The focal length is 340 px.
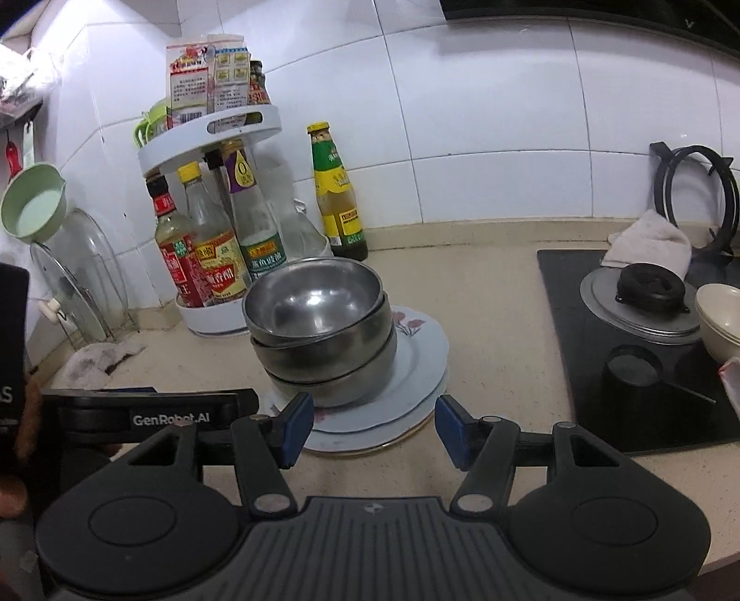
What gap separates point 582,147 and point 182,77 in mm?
628

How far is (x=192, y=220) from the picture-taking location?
1.368 feet

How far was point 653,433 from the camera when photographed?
7.82 inches

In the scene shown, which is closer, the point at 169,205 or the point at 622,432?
the point at 622,432

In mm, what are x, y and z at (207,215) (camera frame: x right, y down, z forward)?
(-229, -143, 420)

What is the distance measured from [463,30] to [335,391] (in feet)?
1.938

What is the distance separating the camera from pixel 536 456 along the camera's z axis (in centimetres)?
8.2

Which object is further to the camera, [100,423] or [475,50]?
[475,50]

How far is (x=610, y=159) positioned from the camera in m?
0.456

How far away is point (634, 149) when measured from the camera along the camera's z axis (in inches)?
16.79

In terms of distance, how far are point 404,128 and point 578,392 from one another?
510 millimetres

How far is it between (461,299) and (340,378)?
0.860 ft

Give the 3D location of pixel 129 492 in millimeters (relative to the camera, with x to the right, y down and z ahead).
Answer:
(-48, 34, 49)

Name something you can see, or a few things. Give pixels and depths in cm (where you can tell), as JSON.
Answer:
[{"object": "black stove", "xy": [601, 370], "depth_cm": 27.6}, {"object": "green-labelled bottle", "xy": [340, 199], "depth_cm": 57.6}, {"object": "glass lid", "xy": [88, 278]}]

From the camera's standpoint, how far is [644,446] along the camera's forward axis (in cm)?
19.3

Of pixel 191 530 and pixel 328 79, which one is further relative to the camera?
pixel 328 79

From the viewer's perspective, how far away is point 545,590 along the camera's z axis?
33mm

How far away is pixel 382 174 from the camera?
610mm
